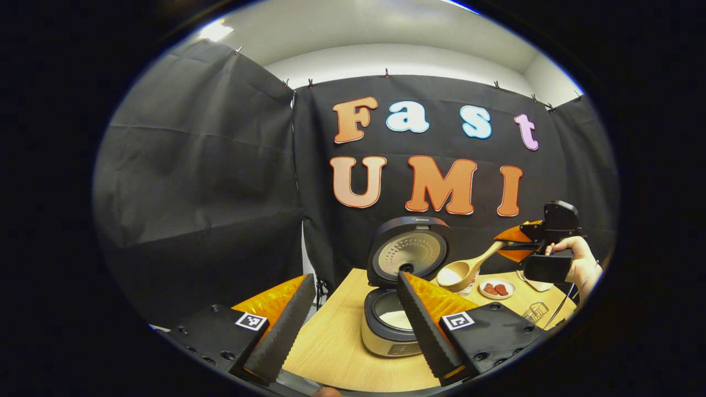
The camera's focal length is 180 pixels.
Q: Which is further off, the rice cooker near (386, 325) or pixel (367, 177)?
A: Looks like pixel (367, 177).
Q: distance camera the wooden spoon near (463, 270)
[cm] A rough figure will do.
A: The camera is 27 centimetres from the wooden spoon near (463, 270).
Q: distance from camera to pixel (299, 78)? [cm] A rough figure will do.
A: It's roughly 88 centimetres from the lens.
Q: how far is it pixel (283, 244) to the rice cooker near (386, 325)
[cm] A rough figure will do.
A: Best guess: 74 centimetres.
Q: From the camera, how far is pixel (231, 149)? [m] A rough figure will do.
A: I'd say 0.55 metres.
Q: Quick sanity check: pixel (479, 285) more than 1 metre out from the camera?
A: No
